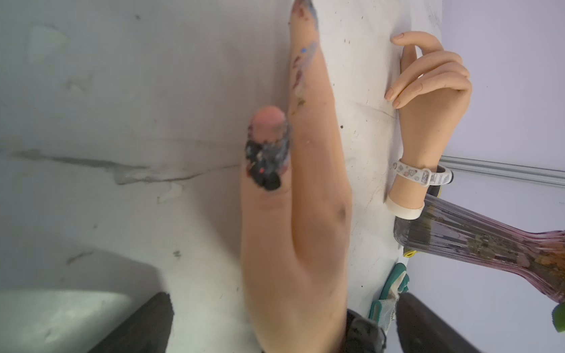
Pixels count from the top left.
Prompt: how far is it point (188,262) to point (134,165)
I need it in meters. Digits only.
Response: 0.049

Prompt: If I drew a straight line from point (130,121) to point (351,159), how long would it be (meters)? Digits only.
Response: 0.185

Prompt: Pick the nearer of point (506,45) and point (130,121).
Response: point (130,121)

Prompt: What's the depth to point (533,335) (meters)? Digits only.
Response: 0.517

Prompt: So which is further, point (373,57) or point (188,262)?
Response: point (373,57)

Prompt: Find the depth of point (134,165). I need it in meters. Digits only.
Response: 0.084

Prompt: How far does point (351,159) lie from the point of view of this shot (meters)? Digits only.
Response: 0.221

